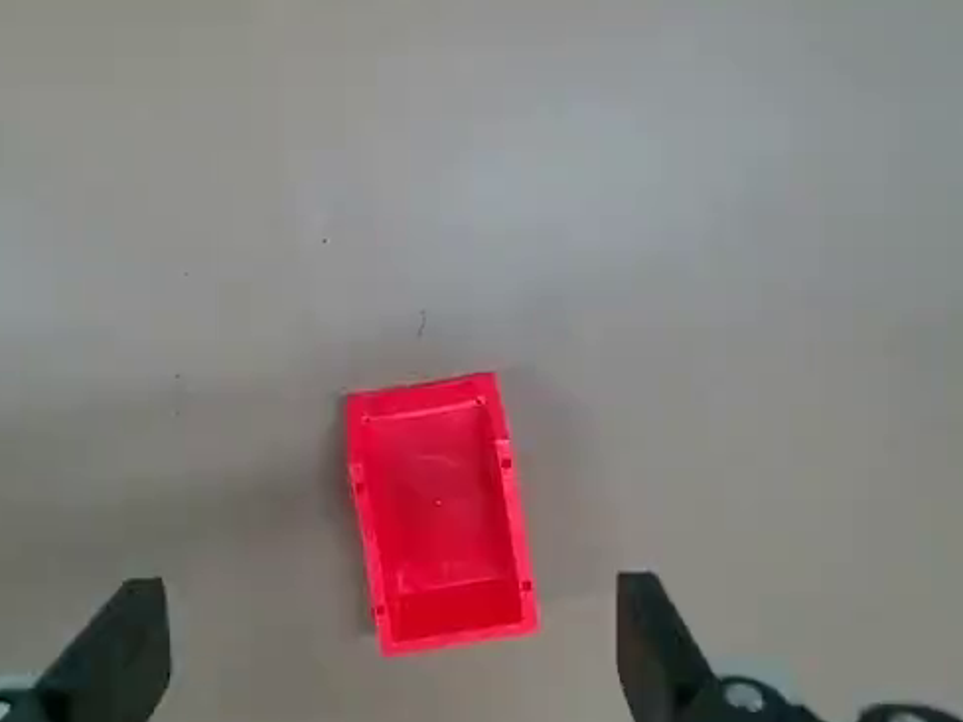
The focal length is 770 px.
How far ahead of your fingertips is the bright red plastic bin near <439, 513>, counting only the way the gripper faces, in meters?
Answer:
approximately 0.420m
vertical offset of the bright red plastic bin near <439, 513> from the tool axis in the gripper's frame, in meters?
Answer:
down by 0.150m
